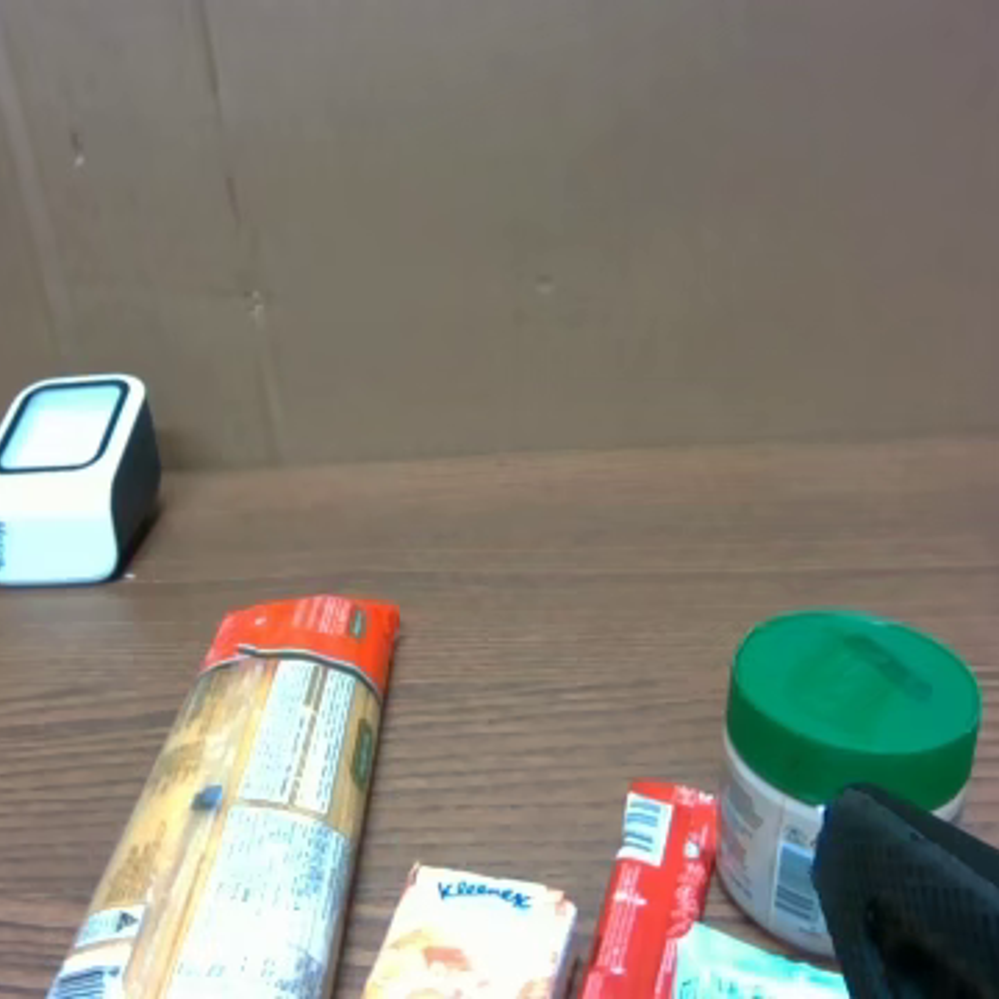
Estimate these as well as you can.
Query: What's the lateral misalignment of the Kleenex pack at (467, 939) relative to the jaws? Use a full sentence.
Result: The horizontal offset in the image from the tool tip to the Kleenex pack at (467, 939) is 21 mm right.
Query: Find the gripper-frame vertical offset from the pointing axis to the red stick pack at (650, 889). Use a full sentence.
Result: Looking through the wrist camera, the vertical separation between the gripper's forward line and the red stick pack at (650, 889) is 163 mm down.
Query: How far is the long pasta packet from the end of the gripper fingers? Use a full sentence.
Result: The distance from the fingertips to the long pasta packet is 222 mm.
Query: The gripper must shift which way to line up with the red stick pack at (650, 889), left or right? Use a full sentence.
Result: To bring the tool in line with the red stick pack at (650, 889), nudge it right.
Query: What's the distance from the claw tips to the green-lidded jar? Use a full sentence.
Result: Distance from the claw tips to the green-lidded jar is estimated at 188 mm.
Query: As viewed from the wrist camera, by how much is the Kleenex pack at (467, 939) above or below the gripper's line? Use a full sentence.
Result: In the gripper's frame, the Kleenex pack at (467, 939) sits relative to its pointing line, up or down, at 150 mm down.
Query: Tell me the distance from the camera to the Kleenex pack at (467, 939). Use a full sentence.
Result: The scene depth at the Kleenex pack at (467, 939) is 255 mm.
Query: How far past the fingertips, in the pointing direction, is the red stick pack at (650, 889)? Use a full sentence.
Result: The forward distance from the fingertips along the gripper's pointing direction to the red stick pack at (650, 889) is 138 mm.
